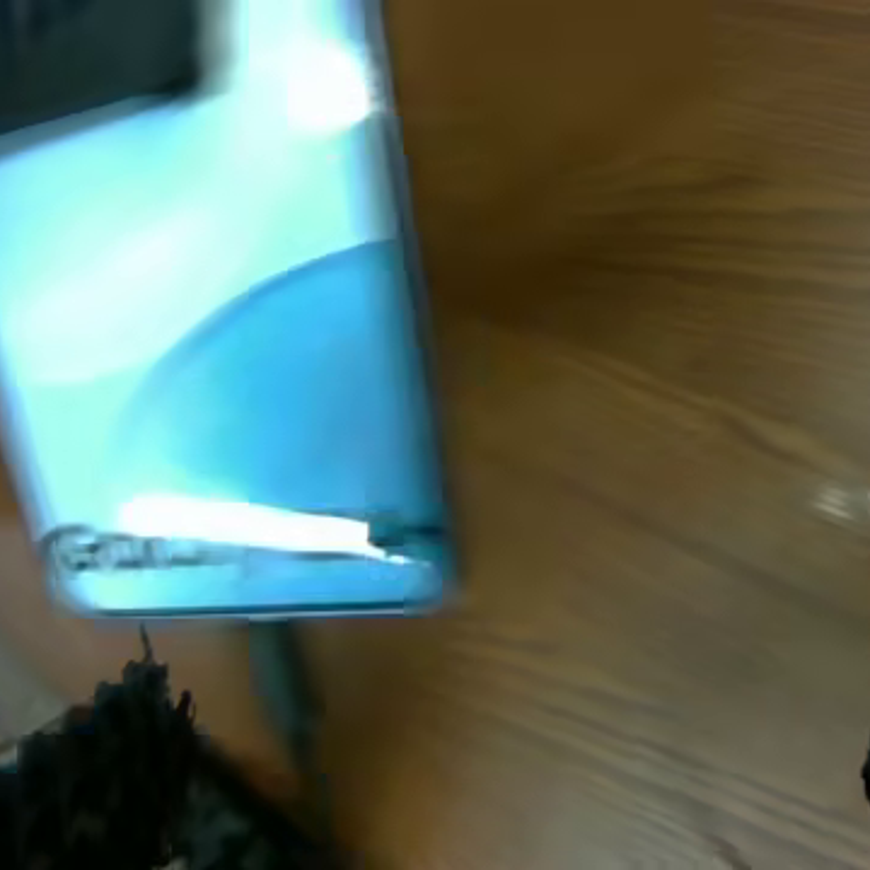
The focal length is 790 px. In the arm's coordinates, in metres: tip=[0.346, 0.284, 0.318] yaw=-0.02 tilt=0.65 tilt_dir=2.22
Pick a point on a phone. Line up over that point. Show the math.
Phone: at (175, 238)
Where the gripper would land: (833, 540)
Error right in the picture ≈ -0.059 m
Error up in the picture ≈ 0.065 m
Picture right, in the arm's axes = (cos(yaw), sin(yaw)) = (cos(-0.02), sin(-0.02)) = (1.000, -0.020)
Picture up, in the arm's axes = (-sin(yaw), cos(yaw)) = (0.020, 1.000)
Move = error right × picture right + error up × picture up = -0.059 × (1.000, -0.020) + 0.065 × (0.020, 1.000) = (-0.058, 0.066) m
Target = tip + move = (0.346, 0.284) + (-0.058, 0.066) = (0.288, 0.350) m
Length of the move = √((-0.058)² + 0.066²) = 0.088 m
Lined up before moving (within 0.02 m)? 0.088 ≥ 0.02, so no
